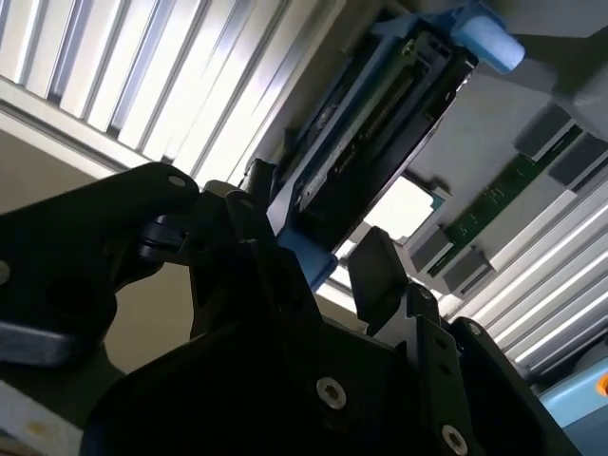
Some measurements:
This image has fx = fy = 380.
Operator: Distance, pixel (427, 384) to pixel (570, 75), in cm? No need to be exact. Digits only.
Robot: 10
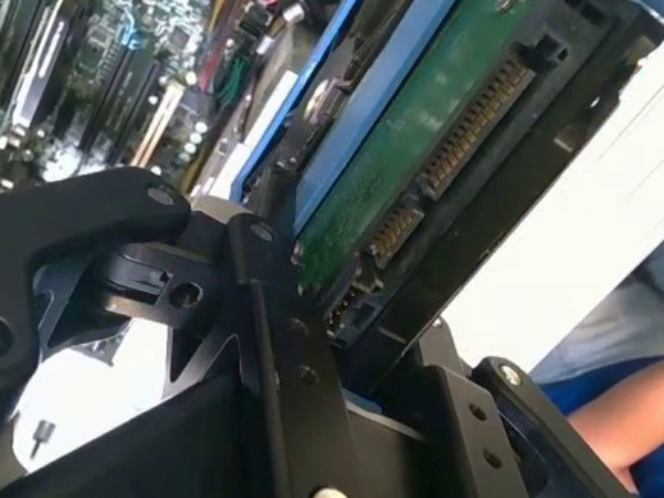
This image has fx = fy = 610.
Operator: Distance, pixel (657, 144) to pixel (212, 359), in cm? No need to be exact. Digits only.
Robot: 50
